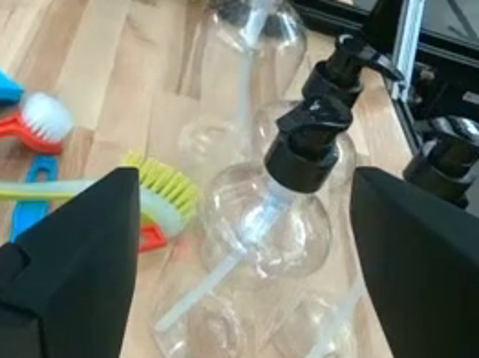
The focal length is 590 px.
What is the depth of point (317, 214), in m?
0.30
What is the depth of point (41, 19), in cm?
61.2
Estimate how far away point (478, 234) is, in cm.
7.7
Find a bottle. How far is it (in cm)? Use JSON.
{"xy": [255, 245], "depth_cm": 29.4}
